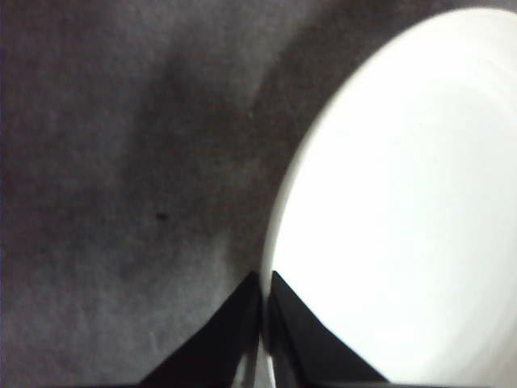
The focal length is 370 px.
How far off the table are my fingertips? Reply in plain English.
The drop is 26 mm.
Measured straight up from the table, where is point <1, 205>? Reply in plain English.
It's 0 mm up.
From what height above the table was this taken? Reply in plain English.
It's 120 mm up.
